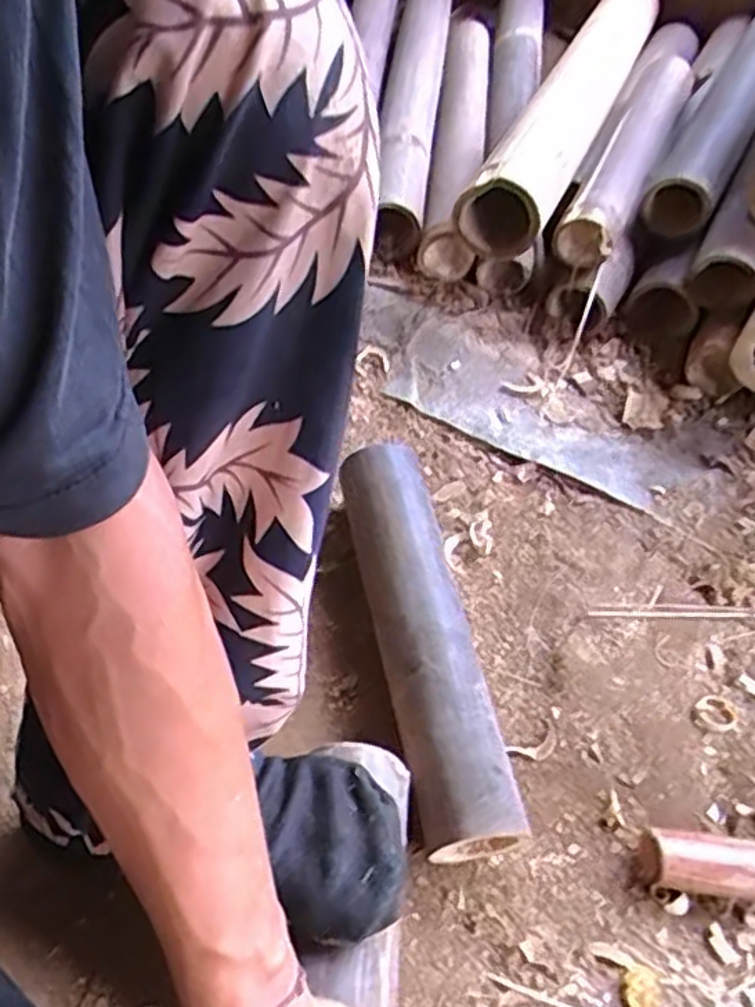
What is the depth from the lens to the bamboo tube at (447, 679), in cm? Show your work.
Opposite edges: (377, 444), (481, 857)
Real span across the view ≈ 30.2 cm
Span in pixels = sqrt((481 - 377)^2 + (857 - 444)^2) = 426 px
Focal length ≈ 810 px
Depth = focal length * real span / span in pixels = 810 * 30.2 / 426 = 57.4 cm
